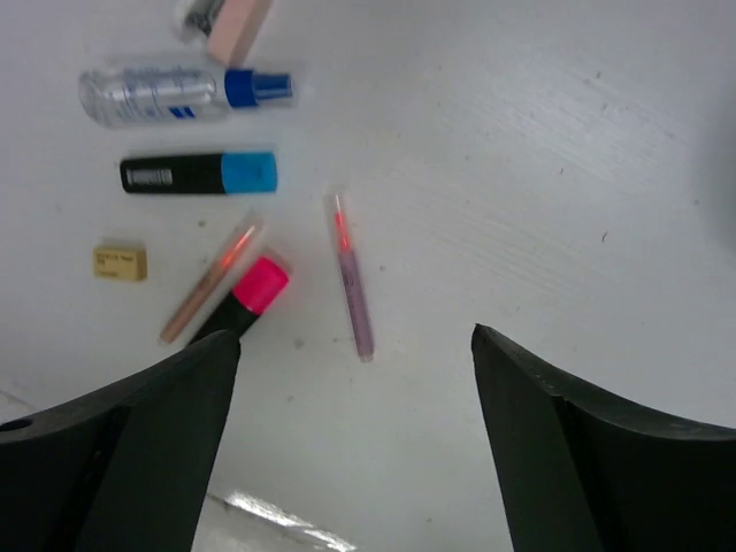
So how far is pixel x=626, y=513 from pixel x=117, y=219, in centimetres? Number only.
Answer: 34.2
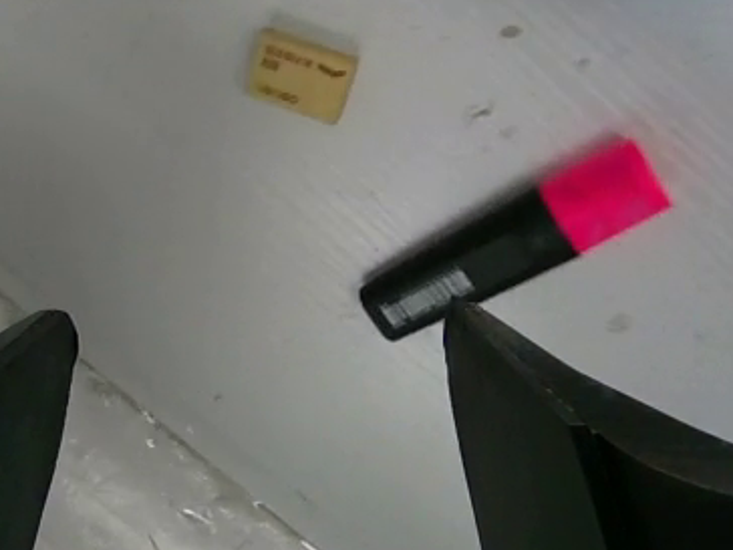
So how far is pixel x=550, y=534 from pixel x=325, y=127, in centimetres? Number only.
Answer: 19.4
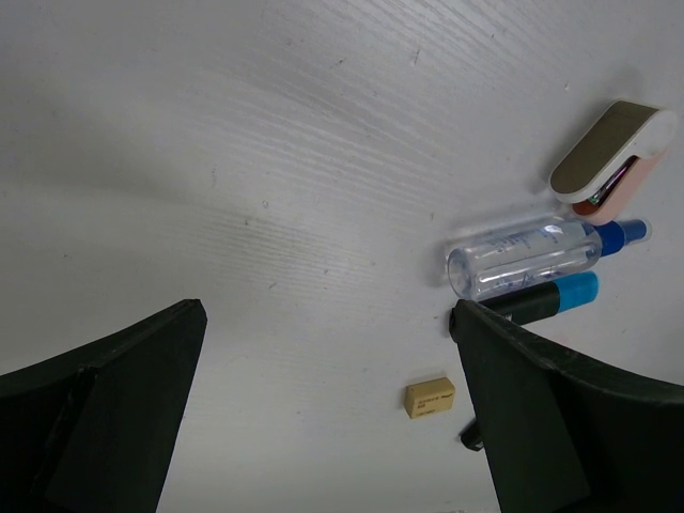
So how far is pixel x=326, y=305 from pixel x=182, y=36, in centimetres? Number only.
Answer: 14.3
